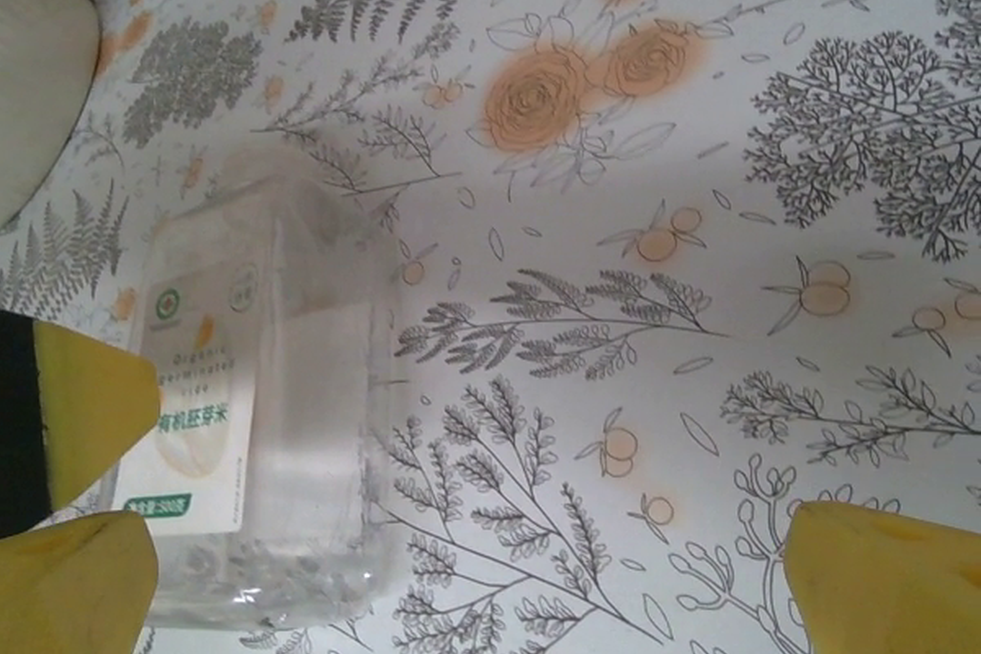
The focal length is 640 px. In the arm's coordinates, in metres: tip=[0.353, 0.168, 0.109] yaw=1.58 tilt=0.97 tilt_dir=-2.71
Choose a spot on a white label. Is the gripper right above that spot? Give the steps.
White label: at (183, 474)
Spot straight below the gripper: (653, 550)
Offset right in the image ≈ -0.123 m
Offset up in the image ≈ 0.023 m
Image right, in the arm's axes = (cos(yaw), sin(yaw)) = (cos(1.58), sin(1.58)) = (-0.009, 1.000)
Image up, in the arm's axes = (-sin(yaw), cos(yaw)) = (-1.000, -0.009)
Move = offset right × image right + offset up × image up = -0.123 × (-0.009, 1.000) + 0.023 × (-1.000, -0.009) = (-0.022, -0.123) m
New position = tip + move = (0.353, 0.168) + (-0.022, -0.123) = (0.331, 0.045) m
Length of the move = √((-0.022)² + (-0.123)²) = 0.125 m
Lined up (within 0.02 m)? 0.125 ≥ 0.02, so no
